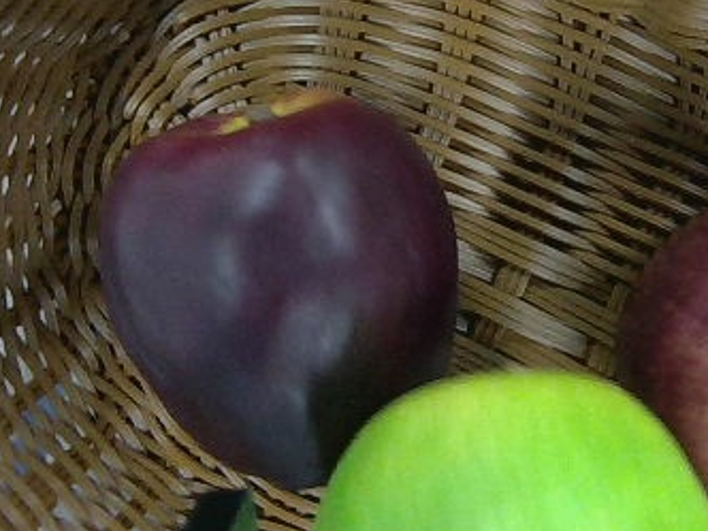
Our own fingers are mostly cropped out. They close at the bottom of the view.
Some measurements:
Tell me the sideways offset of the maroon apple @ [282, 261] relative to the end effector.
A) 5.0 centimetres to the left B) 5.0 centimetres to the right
A
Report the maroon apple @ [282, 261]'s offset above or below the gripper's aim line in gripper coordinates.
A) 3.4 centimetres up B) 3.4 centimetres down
A
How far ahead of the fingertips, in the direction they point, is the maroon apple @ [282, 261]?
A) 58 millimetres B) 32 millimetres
B
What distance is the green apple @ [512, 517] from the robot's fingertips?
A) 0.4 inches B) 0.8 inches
A
